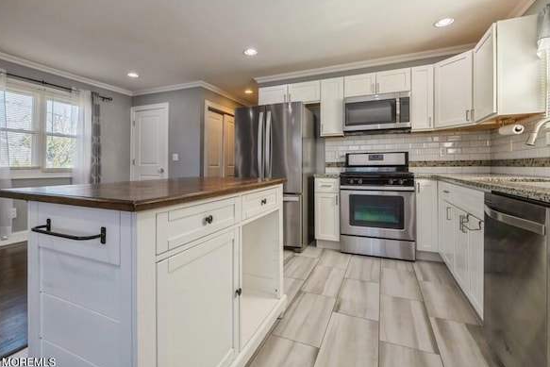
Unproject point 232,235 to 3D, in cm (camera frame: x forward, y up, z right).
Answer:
(126, -24, -20)

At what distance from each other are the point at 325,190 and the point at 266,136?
0.99 metres

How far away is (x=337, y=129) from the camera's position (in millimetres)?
3416

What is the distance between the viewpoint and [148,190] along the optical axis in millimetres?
1054

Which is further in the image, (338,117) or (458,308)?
(338,117)

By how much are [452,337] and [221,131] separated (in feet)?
14.4

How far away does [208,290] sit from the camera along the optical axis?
108 centimetres

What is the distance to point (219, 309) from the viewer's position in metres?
1.16

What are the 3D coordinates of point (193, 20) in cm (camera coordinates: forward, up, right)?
(248, 155, -77)

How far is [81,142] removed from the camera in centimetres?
397

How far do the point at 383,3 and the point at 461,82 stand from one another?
115cm

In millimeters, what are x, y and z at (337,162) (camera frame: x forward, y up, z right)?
(3707, 288, 850)

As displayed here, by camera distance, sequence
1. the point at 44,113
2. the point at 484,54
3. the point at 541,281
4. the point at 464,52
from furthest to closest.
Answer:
1. the point at 44,113
2. the point at 464,52
3. the point at 484,54
4. the point at 541,281

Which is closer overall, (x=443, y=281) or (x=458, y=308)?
(x=458, y=308)

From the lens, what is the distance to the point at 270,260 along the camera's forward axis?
6.07ft

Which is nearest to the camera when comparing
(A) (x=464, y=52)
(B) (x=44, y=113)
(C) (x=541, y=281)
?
(C) (x=541, y=281)

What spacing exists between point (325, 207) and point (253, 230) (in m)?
1.60

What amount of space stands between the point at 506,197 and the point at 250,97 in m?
4.69

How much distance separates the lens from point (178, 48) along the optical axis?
3061 millimetres

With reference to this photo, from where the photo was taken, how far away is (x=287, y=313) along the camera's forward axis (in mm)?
1872

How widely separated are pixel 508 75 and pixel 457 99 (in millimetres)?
710

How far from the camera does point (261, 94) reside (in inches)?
149

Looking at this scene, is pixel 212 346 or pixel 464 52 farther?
pixel 464 52
